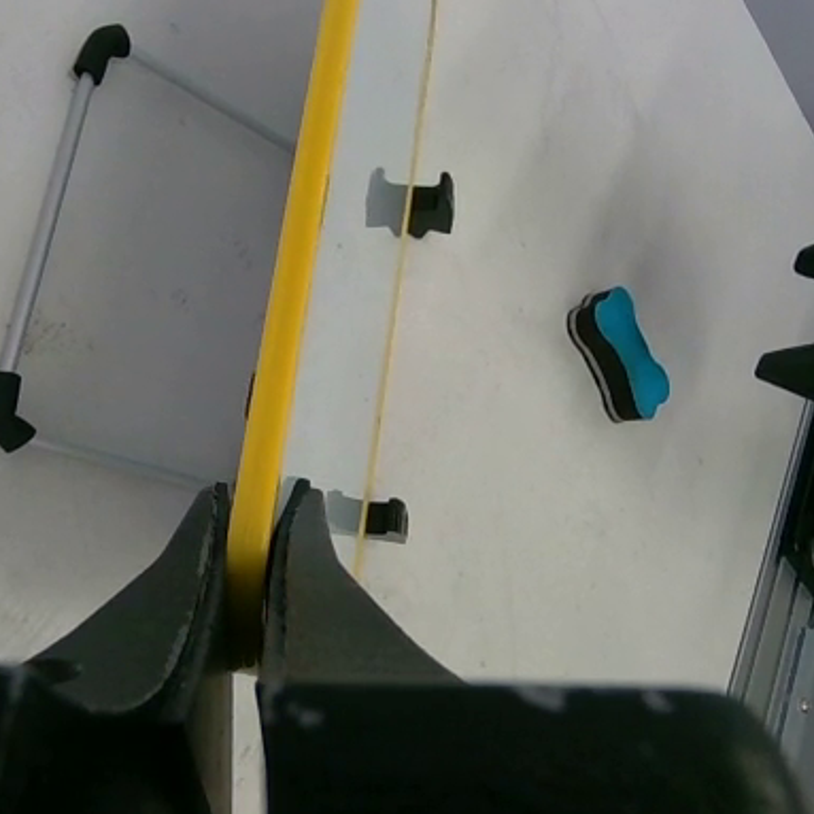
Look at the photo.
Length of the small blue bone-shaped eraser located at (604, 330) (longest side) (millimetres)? 74
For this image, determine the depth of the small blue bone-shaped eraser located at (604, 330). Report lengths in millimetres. 441
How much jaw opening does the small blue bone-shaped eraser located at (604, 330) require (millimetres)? 32
